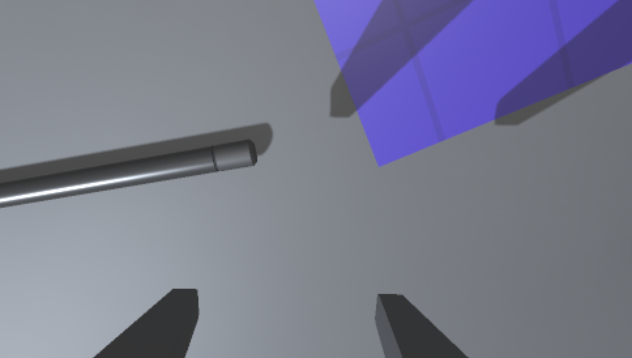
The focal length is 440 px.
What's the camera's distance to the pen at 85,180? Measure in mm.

~138 millimetres

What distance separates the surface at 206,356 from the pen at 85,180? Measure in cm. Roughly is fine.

~8 centimetres

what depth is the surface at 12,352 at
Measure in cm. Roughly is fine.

~17 centimetres

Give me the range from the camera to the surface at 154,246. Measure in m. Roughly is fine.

~0.15 metres

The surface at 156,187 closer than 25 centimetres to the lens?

yes

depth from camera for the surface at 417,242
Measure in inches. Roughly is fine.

~6 inches

